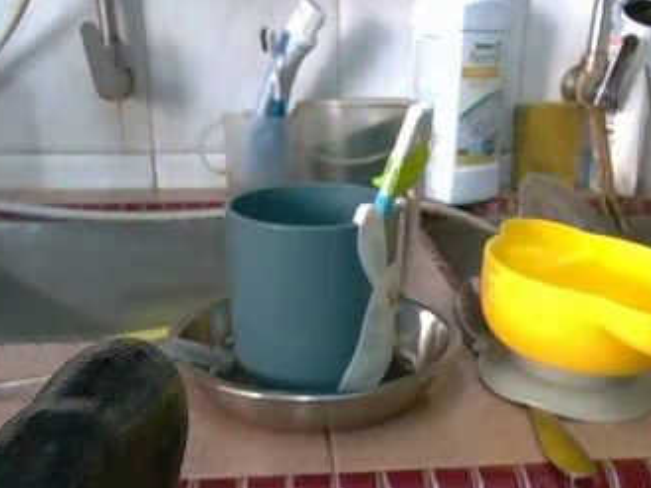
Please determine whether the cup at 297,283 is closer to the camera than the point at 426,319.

Yes

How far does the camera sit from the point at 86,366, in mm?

Its depth is about 88 millimeters.

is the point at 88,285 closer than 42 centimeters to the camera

No

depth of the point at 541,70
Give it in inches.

Estimated at 33.2 inches.

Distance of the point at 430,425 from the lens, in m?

Depth: 0.362 meters.

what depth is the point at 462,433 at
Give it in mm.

The camera is 356 millimeters from the point at 462,433.

